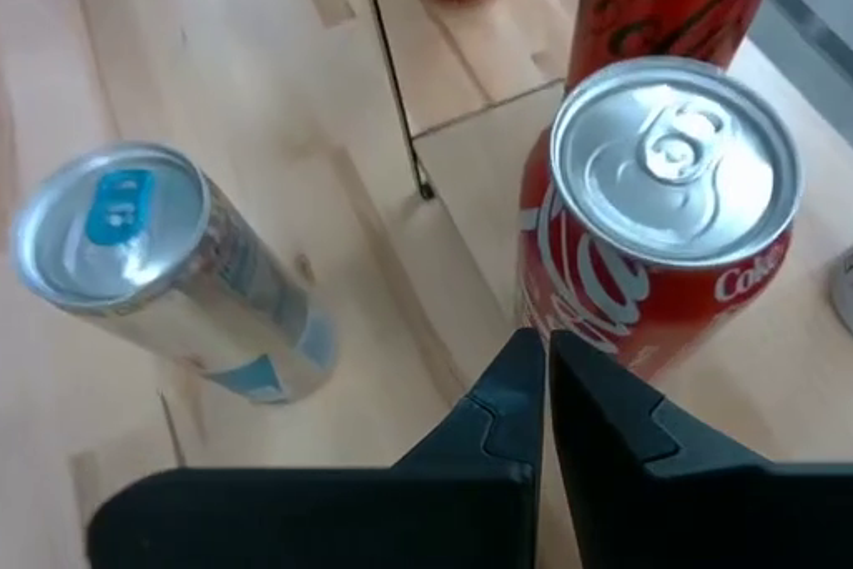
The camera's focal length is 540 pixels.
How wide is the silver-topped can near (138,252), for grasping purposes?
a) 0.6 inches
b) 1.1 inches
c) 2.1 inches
c)
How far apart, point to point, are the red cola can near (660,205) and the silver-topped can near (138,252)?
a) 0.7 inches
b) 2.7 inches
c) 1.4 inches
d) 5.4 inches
d)
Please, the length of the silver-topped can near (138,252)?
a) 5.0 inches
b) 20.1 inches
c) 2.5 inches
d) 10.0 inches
a)
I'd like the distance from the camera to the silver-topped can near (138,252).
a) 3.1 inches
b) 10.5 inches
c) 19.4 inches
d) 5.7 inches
d)
